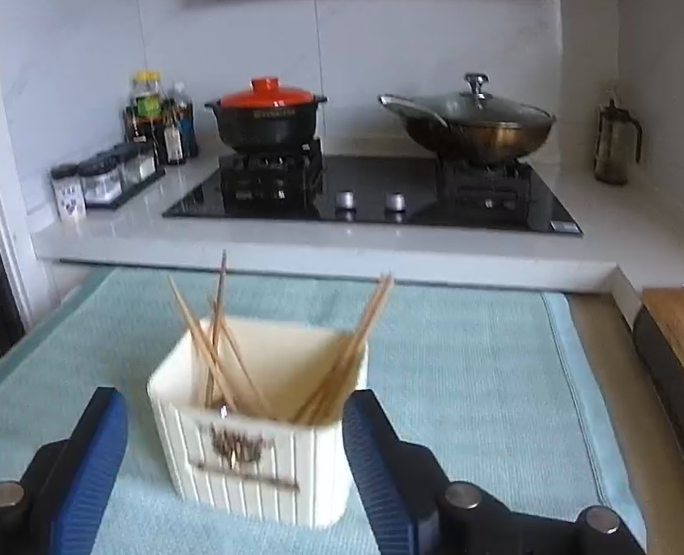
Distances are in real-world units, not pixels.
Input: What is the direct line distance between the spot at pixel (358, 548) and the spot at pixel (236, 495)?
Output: 11.4 centimeters
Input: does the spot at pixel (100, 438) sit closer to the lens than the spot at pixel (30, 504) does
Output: no
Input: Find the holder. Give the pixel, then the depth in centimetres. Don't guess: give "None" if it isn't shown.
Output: (261, 438), 34.5 centimeters
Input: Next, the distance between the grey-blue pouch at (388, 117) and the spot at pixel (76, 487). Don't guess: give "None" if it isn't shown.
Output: None
